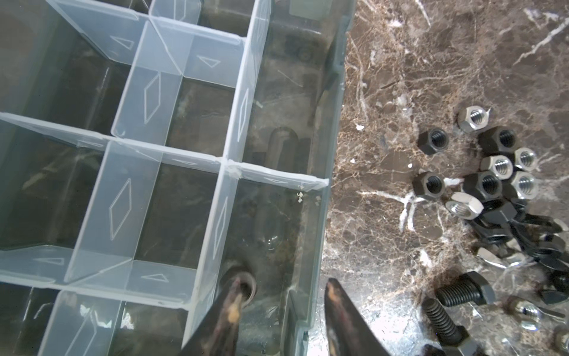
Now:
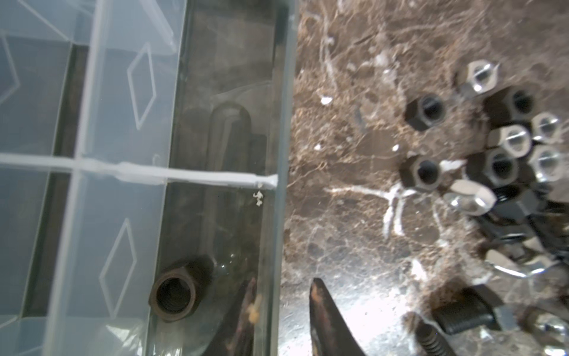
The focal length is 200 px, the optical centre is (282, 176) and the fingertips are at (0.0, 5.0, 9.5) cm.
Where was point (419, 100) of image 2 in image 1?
[429, 132]
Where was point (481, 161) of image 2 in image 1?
[474, 180]
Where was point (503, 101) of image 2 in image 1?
[492, 137]
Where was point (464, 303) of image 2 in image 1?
[459, 284]
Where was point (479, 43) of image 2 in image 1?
[475, 92]
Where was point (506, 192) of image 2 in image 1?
[493, 204]
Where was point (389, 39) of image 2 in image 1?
[407, 86]
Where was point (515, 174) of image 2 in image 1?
[500, 191]
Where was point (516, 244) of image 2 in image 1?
[501, 245]
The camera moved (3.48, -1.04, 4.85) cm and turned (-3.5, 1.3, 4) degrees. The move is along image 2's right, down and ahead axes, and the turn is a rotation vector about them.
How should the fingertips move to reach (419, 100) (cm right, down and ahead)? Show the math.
In image 1: (429, 132)
Lens distortion: small, but non-square pixels can throw off triangulation
Estimated depth ≈ 13.1 cm
Right of the camera ≈ 9.0 cm
Down from the camera ≈ -4.6 cm
From the fingertips = (right, down, depth) - fingertips = (9.0, -4.6, 13.1) - (0.0, 5.0, 9.5) = (9.0, -9.6, 3.6) cm
Between the fingers? no
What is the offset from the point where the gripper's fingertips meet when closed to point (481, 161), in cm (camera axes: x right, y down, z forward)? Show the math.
In image 1: (474, 180)
Lens distortion: small, but non-square pixels can throw off triangulation
Estimated depth ≈ 13.3 cm
Right of the camera = (x - centre x) * depth / focal length = (481 - 282) * 13.3 / 200 = 13.2 cm
Down from the camera = (y - centre y) * depth / focal length = (161 - 176) * 13.3 / 200 = -1.0 cm
From the fingertips = (right, down, depth) - fingertips = (13.2, -1.0, 13.3) - (0.0, 5.0, 9.5) = (13.2, -6.0, 3.8) cm
Between the fingers? no
